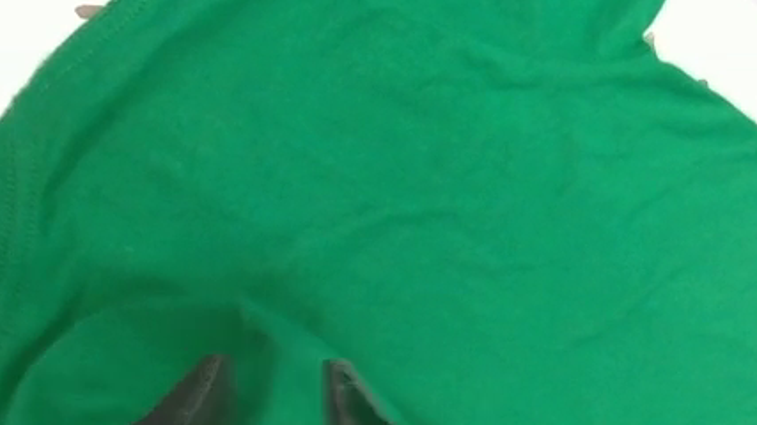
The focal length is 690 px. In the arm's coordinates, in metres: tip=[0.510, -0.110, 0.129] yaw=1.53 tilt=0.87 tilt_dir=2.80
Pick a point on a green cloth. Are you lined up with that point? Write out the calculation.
Green cloth: pixel (374, 128)
Where the gripper would land if it went straight down: (183, 316)
Offset right in the image ≈ 0.076 m
Offset up in the image ≈ 0.073 m
Image right, in the arm's axes = (cos(yaw), sin(yaw)) = (cos(1.53), sin(1.53)) = (0.041, 0.999)
Image up, in the arm's axes = (-sin(yaw), cos(yaw)) = (-0.999, 0.041)
Move = offset right × image right + offset up × image up = 0.076 × (0.041, 0.999) + 0.073 × (-0.999, 0.041) = (-0.070, 0.079) m
New position = tip + move = (0.510, -0.110) + (-0.070, 0.079) = (0.440, -0.031) m
Distance to move = √((-0.070)² + 0.079²) = 0.106 m
Lined up (within 0.02 m)? 0.106 ≥ 0.02, so no
